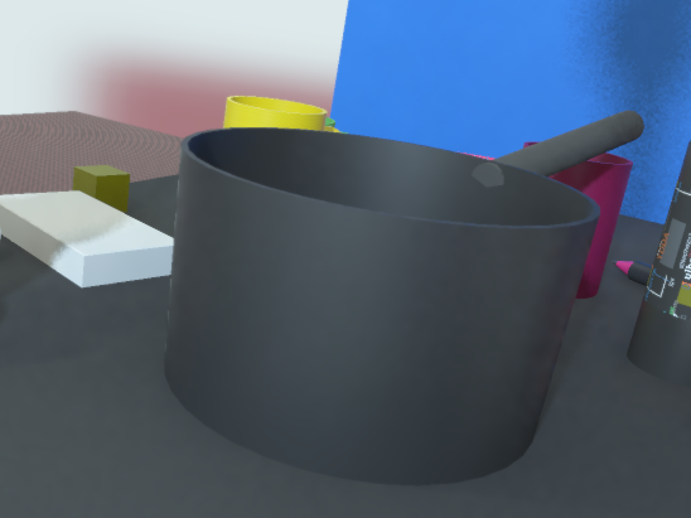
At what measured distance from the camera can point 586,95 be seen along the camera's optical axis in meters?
0.996

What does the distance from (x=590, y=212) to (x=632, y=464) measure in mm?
121

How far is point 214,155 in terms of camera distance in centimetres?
43.7

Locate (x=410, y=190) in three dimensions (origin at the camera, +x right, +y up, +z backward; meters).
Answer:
(0.039, 0.041, -0.500)

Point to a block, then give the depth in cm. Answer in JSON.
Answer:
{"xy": [104, 184], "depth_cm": 64.5}

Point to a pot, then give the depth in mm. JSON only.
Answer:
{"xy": [376, 295], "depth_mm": 316}

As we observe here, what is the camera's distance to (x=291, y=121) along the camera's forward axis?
23.16 inches

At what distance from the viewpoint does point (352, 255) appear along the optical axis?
0.312 m

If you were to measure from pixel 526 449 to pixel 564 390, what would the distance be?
8.9cm

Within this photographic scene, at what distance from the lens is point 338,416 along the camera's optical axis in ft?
1.094

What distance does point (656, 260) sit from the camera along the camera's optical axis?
52.1 centimetres

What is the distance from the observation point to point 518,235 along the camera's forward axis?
321 millimetres

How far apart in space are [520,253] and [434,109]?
2.560ft

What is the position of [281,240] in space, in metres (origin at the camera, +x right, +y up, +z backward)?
(-0.025, 0.007, -0.319)

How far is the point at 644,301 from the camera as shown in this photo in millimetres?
527
